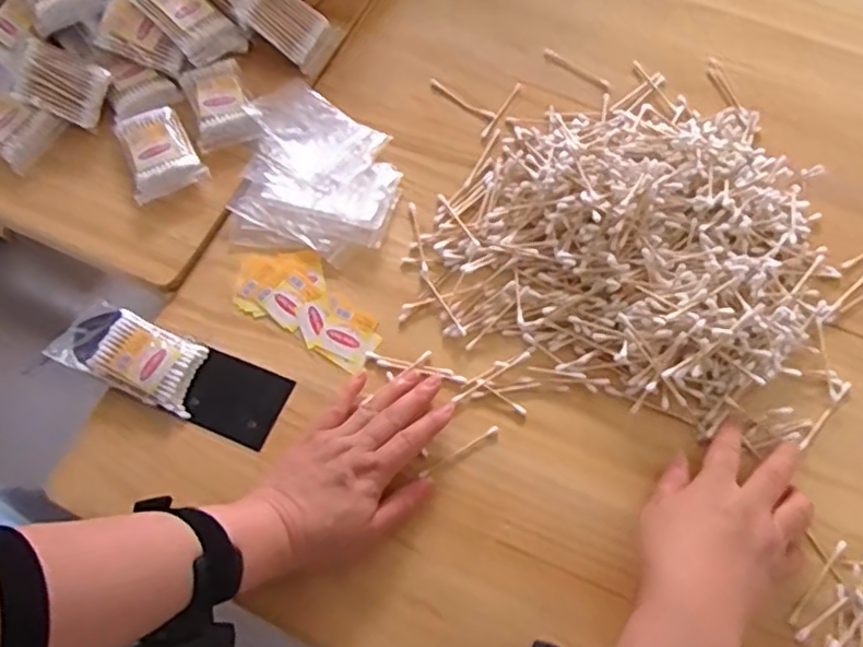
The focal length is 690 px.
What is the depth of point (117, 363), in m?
0.541
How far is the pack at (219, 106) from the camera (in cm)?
62.6
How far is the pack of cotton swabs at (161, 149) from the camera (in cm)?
61.1
